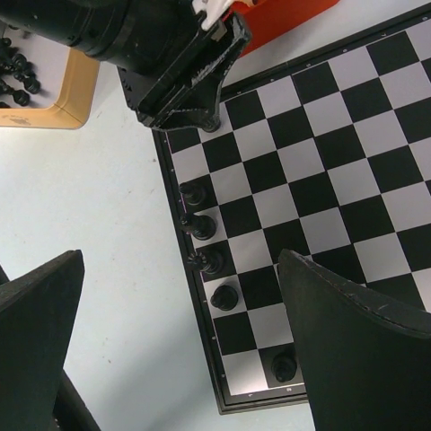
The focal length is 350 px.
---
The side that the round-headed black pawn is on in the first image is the right.
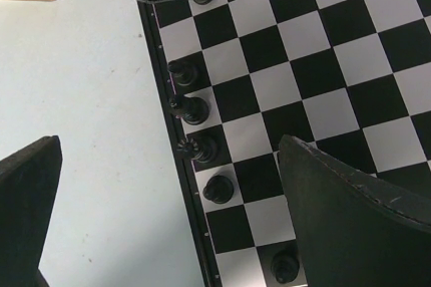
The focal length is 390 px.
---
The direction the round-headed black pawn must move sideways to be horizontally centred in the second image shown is left.
